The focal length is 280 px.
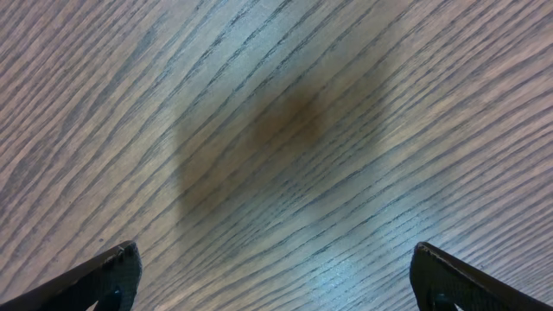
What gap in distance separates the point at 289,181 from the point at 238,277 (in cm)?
7.0

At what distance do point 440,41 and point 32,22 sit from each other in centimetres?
19.9

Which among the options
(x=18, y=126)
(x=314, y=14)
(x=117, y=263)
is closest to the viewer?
(x=117, y=263)

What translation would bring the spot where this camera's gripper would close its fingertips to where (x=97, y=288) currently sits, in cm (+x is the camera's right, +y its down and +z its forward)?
(-4.6, 0.0, -2.2)

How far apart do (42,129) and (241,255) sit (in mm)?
131

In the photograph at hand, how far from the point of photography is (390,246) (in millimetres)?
161

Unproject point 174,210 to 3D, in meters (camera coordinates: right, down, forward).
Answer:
(-0.057, 0.032, 0.161)

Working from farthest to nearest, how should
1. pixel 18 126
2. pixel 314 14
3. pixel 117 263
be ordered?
pixel 18 126 > pixel 314 14 > pixel 117 263

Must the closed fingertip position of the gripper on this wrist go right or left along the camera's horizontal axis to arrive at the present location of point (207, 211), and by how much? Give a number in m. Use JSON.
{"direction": "left", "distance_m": 0.038}

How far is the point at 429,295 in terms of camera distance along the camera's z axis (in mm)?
85

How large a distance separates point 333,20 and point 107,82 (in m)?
0.118

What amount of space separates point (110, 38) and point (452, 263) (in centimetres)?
16.9

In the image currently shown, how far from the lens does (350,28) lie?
13.2 centimetres

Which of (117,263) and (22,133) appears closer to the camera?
(117,263)

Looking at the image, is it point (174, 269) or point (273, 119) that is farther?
point (174, 269)

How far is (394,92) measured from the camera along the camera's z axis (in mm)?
139

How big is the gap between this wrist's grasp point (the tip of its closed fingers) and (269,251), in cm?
7.4

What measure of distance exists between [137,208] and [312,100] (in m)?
0.116

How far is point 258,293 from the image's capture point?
6.83 inches

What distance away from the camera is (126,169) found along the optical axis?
0.512ft

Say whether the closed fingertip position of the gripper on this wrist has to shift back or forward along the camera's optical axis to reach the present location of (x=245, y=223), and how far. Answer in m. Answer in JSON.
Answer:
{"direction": "forward", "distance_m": 0.066}

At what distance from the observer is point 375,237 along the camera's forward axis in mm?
160

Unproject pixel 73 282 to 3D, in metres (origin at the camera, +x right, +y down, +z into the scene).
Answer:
(-0.047, 0.030, 0.065)

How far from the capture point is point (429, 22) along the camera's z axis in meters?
0.130

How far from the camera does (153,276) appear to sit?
6.84 inches

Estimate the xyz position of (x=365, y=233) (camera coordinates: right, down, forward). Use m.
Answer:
(0.052, 0.045, 0.160)
